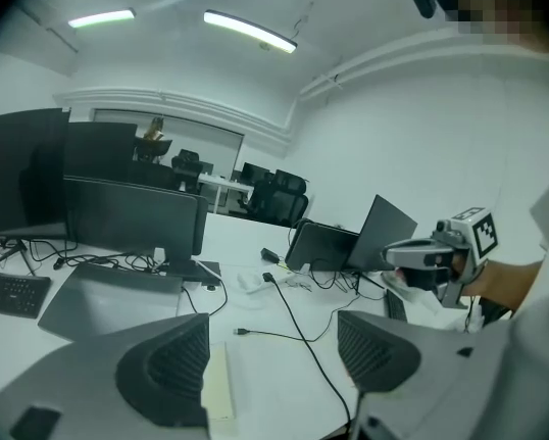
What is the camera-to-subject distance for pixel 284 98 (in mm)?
2920

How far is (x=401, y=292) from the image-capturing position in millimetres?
771

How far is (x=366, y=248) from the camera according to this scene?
2.134 ft

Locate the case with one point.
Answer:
(217, 381)

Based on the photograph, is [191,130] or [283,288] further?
[191,130]

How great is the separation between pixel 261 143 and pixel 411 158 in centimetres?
295.9

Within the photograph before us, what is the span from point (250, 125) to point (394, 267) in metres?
3.455

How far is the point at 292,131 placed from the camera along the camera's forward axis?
3.278 meters

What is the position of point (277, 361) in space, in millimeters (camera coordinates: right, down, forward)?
(5, 351, 290)

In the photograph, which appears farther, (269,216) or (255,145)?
(255,145)

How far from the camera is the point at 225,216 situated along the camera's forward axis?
3.742 feet

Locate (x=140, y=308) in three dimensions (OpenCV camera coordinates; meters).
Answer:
(-0.335, 0.210, 0.270)

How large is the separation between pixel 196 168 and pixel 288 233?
2.105 meters

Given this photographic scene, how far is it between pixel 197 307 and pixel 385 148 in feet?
6.596

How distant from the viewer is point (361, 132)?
1.688m

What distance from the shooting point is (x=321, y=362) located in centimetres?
30.9

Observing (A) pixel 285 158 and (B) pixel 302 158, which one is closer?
(B) pixel 302 158

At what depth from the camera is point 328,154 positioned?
221.2cm
